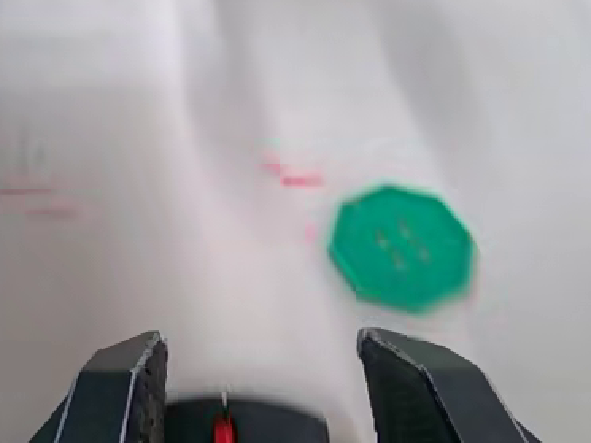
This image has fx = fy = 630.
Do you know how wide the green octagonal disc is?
0.047 m
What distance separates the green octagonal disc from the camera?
0.211 m
